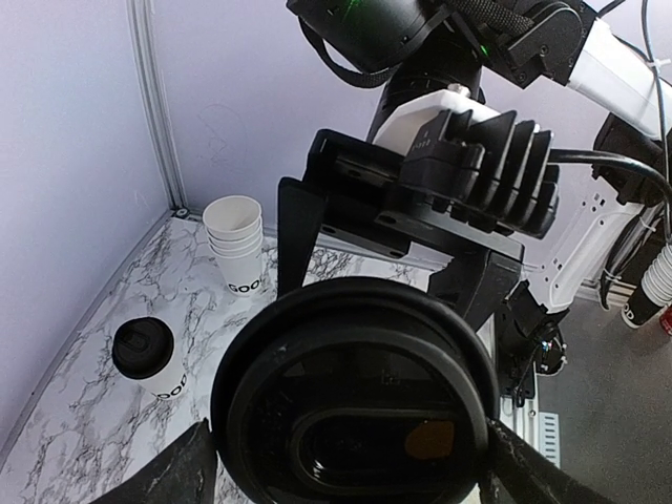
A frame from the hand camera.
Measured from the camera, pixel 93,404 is 0.430 metres away.
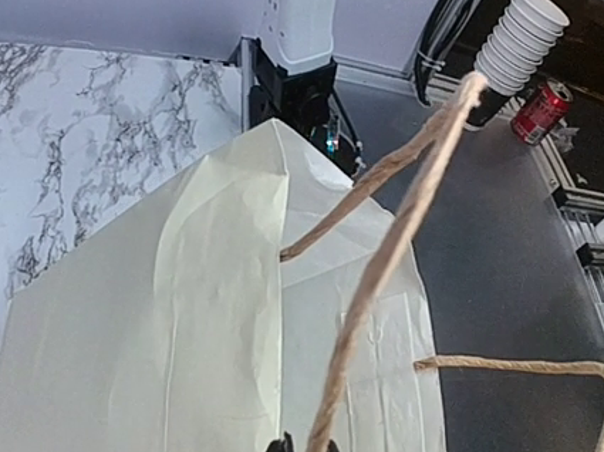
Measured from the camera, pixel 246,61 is 0.657 metres away.
